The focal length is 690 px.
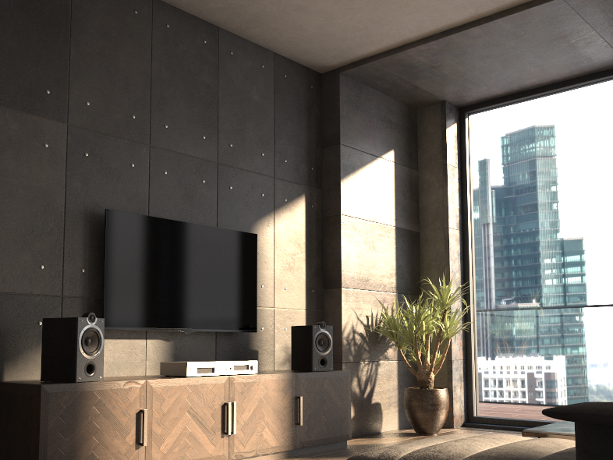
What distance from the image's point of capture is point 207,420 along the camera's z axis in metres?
3.94

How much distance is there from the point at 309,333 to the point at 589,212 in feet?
8.78

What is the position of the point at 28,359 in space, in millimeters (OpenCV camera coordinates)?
(-1525, 712, 3728)

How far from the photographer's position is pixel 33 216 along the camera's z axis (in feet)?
12.7

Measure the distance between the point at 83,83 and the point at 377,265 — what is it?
289cm

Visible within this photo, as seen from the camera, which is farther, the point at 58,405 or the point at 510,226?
the point at 510,226

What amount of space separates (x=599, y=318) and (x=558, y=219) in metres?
0.91

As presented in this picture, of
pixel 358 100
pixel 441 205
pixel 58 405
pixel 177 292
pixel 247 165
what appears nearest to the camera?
pixel 58 405

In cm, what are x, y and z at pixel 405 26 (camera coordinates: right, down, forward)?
(72, -148, 517)

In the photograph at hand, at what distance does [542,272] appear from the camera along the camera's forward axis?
19.6 ft

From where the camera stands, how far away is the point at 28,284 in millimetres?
3787

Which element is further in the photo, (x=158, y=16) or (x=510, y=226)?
(x=510, y=226)

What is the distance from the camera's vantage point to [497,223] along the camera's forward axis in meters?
6.33

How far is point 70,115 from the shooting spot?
4121 mm

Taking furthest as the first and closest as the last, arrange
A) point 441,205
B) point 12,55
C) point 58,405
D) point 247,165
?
point 441,205 > point 247,165 > point 12,55 > point 58,405

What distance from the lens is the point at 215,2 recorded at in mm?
4796

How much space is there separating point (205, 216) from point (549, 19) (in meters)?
2.78

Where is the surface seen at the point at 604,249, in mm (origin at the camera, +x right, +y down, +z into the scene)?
(2446, 160, 5664)

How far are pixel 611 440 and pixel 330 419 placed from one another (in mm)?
3159

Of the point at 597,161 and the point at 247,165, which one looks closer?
the point at 247,165

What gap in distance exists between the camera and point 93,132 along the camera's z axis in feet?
13.9

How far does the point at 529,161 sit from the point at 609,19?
1507 millimetres

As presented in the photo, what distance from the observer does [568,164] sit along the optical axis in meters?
5.96
